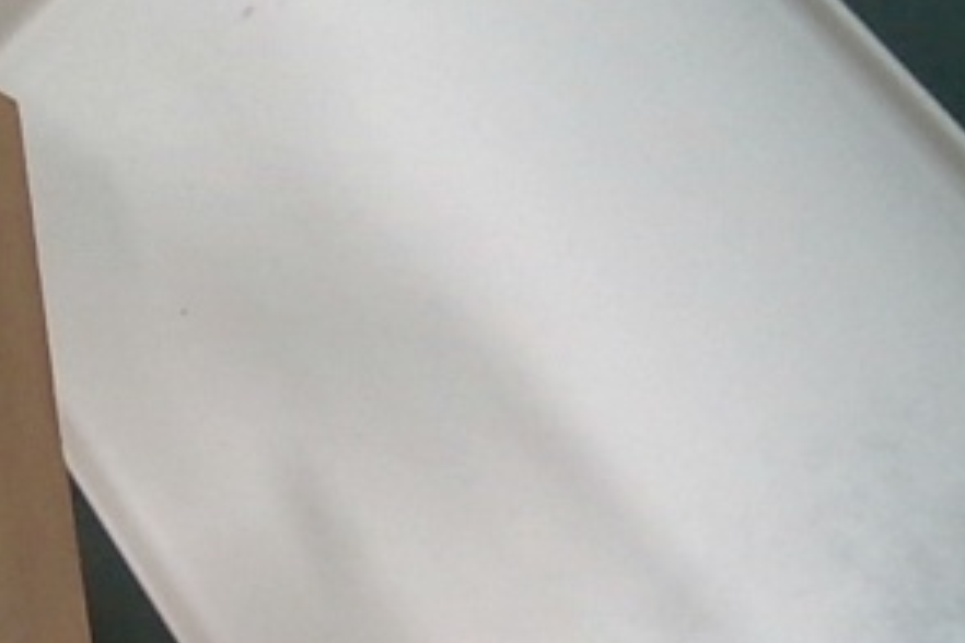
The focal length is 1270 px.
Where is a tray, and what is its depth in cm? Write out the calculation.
Pixel: (618, 451)
Endpoints: (121, 551), (891, 61)
Size in pixels = √((891 - 121)² + (551 - 61)²) = 913 px
Real size ≈ 27.4 cm
Distance from the camera = focal length × real size / size in pixels = 1270 × 27.4 / 913 = 38.1 cm
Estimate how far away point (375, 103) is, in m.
0.401
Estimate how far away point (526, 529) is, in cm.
37.8
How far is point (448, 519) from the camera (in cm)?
38.6
